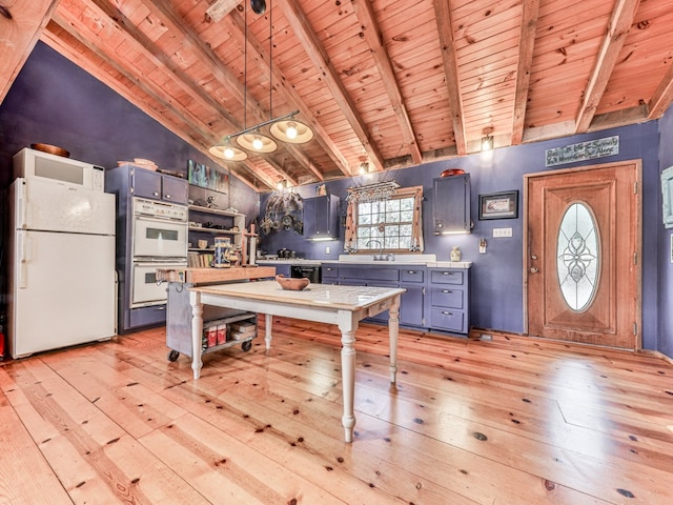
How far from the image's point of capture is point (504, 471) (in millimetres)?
1283

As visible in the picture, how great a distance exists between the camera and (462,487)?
3.92 ft

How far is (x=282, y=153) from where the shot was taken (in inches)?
201

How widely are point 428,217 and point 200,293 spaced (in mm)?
3413

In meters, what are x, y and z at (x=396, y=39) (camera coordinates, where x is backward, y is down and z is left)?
(-2.84, -2.26, -0.64)

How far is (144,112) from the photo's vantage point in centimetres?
425

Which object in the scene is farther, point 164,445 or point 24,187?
point 24,187

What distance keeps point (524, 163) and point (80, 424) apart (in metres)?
5.06

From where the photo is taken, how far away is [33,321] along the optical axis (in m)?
2.71

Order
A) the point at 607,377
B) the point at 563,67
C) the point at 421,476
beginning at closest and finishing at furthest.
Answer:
the point at 421,476 < the point at 607,377 < the point at 563,67

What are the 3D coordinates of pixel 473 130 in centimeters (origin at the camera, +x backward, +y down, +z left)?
(-378, -172, -194)

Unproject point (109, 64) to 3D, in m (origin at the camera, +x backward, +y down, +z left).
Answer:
(-3.55, -2.49, 3.01)

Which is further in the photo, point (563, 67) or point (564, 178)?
point (564, 178)

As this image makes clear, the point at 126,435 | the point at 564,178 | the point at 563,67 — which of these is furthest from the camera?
the point at 564,178

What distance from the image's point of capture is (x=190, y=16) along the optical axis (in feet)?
9.71

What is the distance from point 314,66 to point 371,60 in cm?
68

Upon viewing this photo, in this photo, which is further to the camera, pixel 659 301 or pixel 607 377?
pixel 659 301

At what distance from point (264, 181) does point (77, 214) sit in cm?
322

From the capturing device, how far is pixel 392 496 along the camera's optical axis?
1151mm

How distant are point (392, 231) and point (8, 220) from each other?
488 centimetres

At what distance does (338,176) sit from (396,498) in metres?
4.69

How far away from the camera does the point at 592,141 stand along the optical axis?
10.5 feet

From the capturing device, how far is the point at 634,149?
3.03m
